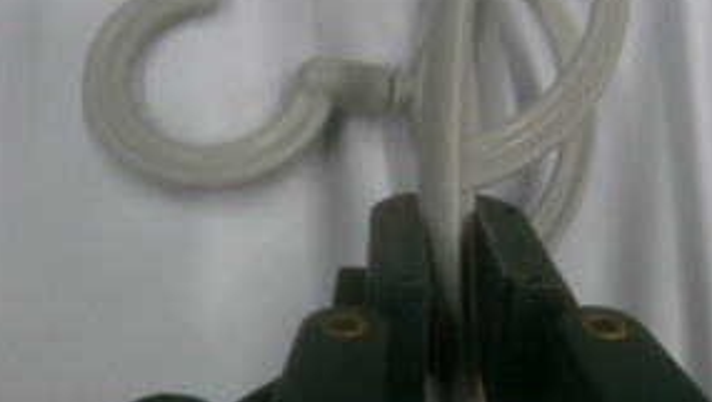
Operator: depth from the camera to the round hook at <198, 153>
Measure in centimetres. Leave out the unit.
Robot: 13.9
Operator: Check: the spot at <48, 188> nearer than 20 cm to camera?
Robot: Yes.
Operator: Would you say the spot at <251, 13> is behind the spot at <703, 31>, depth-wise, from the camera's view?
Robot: No.
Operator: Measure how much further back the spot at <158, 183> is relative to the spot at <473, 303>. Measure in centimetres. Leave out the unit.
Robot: 5.1
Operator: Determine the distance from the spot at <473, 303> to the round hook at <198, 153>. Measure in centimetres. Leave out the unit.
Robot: 8.2
